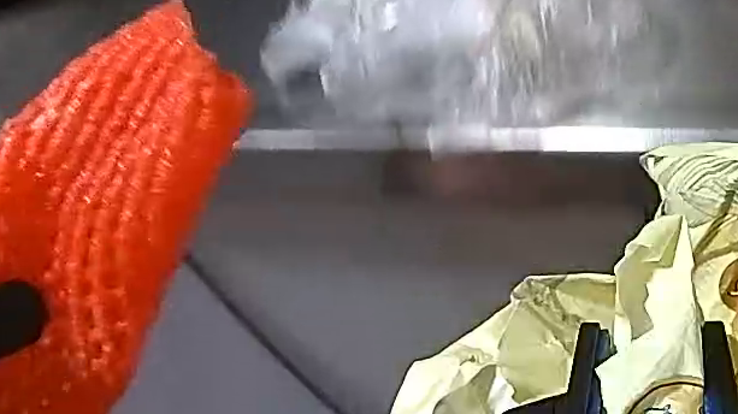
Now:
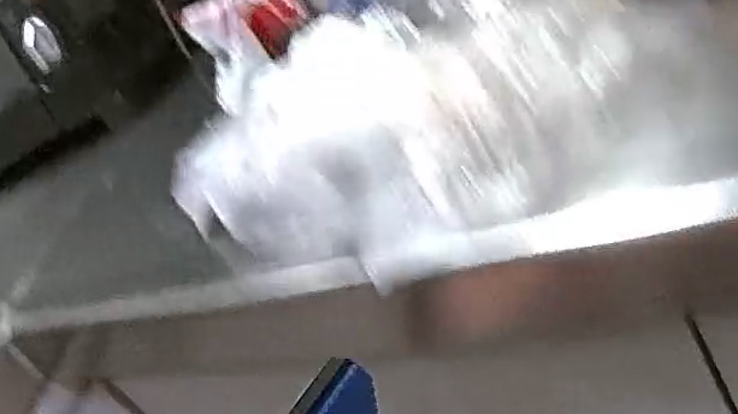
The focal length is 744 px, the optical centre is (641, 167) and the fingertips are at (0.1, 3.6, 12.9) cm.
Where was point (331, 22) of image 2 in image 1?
out of view
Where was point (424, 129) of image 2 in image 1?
[486, 42]
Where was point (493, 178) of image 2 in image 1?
[532, 92]
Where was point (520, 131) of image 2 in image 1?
[555, 57]
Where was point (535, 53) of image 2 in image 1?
out of view
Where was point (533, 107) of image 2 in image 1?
[565, 38]
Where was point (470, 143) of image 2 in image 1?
[518, 60]
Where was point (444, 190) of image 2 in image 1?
[497, 94]
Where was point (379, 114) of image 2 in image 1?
[447, 20]
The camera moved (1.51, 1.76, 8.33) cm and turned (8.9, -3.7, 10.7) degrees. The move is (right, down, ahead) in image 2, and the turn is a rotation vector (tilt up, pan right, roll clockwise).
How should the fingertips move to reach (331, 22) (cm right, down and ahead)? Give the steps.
In image 1: out of view, so can't triangulate
Estimated depth ≈ 32.0 cm
Right of the camera ≈ -14.4 cm
Down from the camera ≈ -6.7 cm
From the fingertips = (right, down, depth) - fingertips = (-14.4, -6.7, 32.0) - (0.1, 3.6, 12.9) = (-14.5, -10.3, 19.1) cm
Would the fingertips close on that exact spot? no
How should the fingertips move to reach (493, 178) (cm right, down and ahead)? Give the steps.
In image 1: (532, 92)
Lens distortion: small
Corrected for the turn = (532, 92) rotated by (-8.9, 3.7, -10.7) degrees = (579, 224)
Shift in x = 579 - 493 = 86 px
Pixels from centre = 579 - 641 = -62 px
Depth = (focal length * move right - pixels from centre * move ahead) / shift = (744 * 1.51 - (-62) * 8.33) / 86 = (1123.44 - (-516.46)) / 86 = 1639.9 / 86 = 19.1 cm
Right of the camera = (x - centre x) * depth / focal length = (493 - 641) * 19.1 / 744 = -3.8 cm
Down from the camera = (y - centre y) * depth / focal length = (178 - 167) * 19.1 / 744 = 0.3 cm
From the fingertips = (right, down, depth) - fingertips = (-3.8, 0.3, 19.1) - (0.1, 3.6, 12.9) = (-3.9, -3.3, 6.2) cm
Would the fingertips close on that exact spot? no
